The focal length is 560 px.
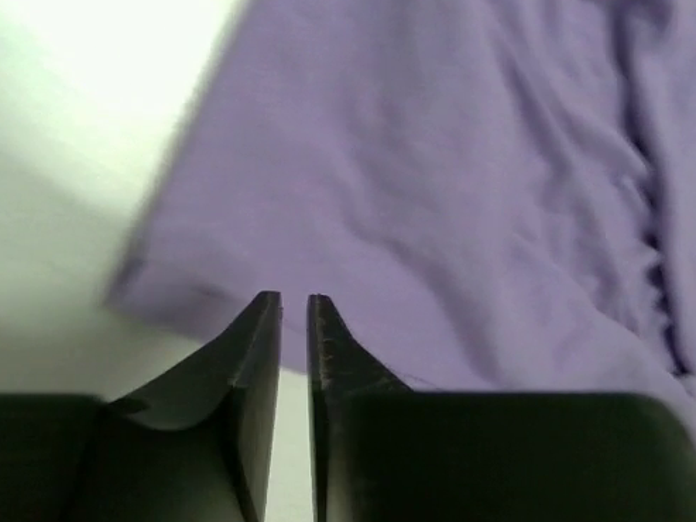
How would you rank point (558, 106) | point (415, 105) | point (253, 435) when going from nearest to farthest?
point (253, 435)
point (415, 105)
point (558, 106)

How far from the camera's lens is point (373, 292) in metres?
0.215

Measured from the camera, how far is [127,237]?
15.2cm

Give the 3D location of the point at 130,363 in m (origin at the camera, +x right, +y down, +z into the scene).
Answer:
(-0.065, 0.031, 0.162)

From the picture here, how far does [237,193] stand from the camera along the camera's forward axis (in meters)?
0.170

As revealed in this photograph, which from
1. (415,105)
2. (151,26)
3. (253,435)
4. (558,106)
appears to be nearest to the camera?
(253,435)

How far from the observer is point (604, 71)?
0.276 meters

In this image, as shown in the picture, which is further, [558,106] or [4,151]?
[558,106]

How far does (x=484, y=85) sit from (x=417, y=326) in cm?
10.2

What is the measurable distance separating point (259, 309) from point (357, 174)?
85 millimetres

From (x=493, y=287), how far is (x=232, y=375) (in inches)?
7.58

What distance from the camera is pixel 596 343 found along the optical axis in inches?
13.23

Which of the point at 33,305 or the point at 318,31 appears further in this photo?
the point at 318,31

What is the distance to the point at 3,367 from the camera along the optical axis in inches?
5.53

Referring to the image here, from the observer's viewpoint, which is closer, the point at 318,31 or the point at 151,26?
the point at 151,26

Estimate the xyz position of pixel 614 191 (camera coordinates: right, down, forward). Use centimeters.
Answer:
(14.5, -3.8, 31.0)

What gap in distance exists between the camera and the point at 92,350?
0.505 ft

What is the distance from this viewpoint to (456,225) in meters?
0.235

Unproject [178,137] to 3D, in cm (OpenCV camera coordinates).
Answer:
(-4.8, -3.5, 15.4)

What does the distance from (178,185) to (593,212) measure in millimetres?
226

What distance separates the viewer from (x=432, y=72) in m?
0.207

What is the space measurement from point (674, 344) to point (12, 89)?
43.4cm

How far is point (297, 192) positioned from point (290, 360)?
0.198 ft
